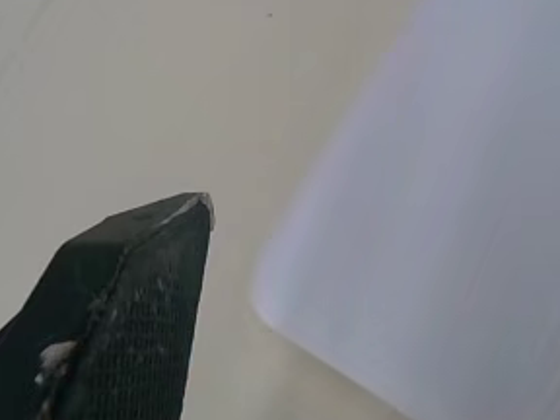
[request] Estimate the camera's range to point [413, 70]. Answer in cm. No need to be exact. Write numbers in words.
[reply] twenty-three centimetres
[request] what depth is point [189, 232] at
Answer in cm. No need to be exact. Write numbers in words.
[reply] ten centimetres
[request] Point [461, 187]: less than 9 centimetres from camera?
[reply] no
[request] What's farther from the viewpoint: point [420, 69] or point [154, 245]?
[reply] point [420, 69]
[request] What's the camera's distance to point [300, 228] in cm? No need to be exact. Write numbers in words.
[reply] twenty-three centimetres
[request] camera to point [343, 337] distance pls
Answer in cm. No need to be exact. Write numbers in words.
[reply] twenty-one centimetres
